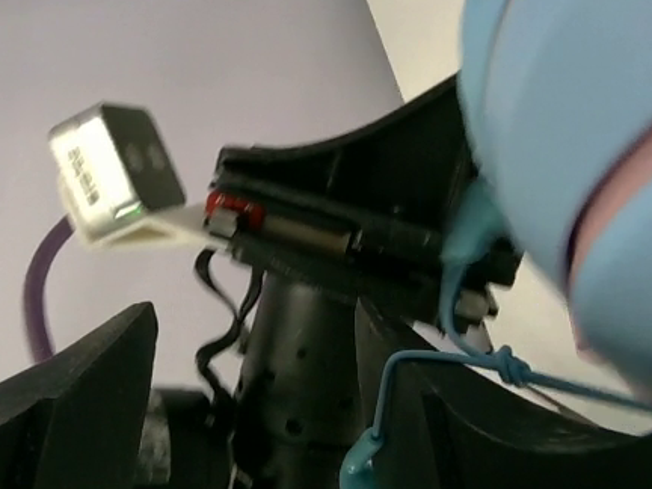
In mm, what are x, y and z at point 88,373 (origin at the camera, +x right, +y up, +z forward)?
(-38, -21, 94)

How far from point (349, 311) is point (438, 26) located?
37.7 centimetres

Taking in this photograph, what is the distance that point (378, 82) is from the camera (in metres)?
0.698

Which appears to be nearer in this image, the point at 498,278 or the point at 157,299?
the point at 498,278

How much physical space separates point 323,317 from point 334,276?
1.9cm

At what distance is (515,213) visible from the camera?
10.0 centimetres

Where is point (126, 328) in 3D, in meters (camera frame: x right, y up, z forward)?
(-0.041, -0.017, 0.118)

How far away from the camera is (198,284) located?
690mm

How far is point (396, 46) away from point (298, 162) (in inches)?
17.95

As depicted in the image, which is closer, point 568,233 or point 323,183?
point 568,233

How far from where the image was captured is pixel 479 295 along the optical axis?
177mm

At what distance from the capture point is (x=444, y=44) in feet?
1.644

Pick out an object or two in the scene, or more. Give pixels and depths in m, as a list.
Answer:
- small white module (110,171): 0.196 m

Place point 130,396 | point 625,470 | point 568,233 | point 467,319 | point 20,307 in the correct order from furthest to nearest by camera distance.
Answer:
1. point 20,307
2. point 467,319
3. point 130,396
4. point 568,233
5. point 625,470

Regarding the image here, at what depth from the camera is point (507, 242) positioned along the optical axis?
0.603 feet

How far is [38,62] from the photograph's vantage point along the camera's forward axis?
2.035ft

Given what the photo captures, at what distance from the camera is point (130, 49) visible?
638 mm

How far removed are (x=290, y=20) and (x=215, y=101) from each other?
4.95 inches
